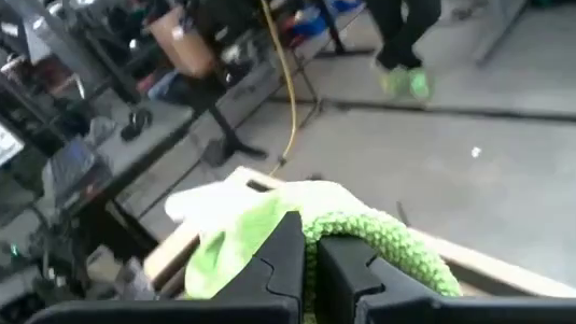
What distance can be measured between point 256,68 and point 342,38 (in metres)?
0.95

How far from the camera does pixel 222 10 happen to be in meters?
2.16

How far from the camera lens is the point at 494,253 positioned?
1.32 meters

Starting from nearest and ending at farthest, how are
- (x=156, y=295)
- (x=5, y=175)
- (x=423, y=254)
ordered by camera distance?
(x=423, y=254) → (x=156, y=295) → (x=5, y=175)

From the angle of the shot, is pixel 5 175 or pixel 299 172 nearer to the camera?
pixel 299 172

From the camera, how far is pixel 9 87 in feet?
9.14

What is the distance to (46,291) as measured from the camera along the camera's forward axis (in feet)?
1.31

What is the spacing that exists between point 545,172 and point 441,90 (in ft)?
3.03

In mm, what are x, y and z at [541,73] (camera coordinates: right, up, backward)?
(1382, 483, -1957)

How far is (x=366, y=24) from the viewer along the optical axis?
3.71 m

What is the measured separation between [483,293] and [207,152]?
110.31 inches

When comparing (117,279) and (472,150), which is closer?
(117,279)

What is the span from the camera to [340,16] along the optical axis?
4180 mm

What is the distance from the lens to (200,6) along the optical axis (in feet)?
6.91

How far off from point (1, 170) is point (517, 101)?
361.1cm

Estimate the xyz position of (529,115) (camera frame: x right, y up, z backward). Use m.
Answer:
(1.187, 0.228, -1.759)

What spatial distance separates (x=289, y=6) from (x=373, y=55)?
875mm

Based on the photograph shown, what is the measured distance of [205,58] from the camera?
2.28m

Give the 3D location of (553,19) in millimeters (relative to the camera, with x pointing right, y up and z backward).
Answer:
(1672, 895, -2263)

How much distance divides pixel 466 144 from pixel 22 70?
11.086ft

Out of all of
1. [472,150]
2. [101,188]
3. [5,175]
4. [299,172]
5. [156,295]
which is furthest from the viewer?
[5,175]

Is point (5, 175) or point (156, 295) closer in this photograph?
point (156, 295)

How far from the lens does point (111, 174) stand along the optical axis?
896 millimetres
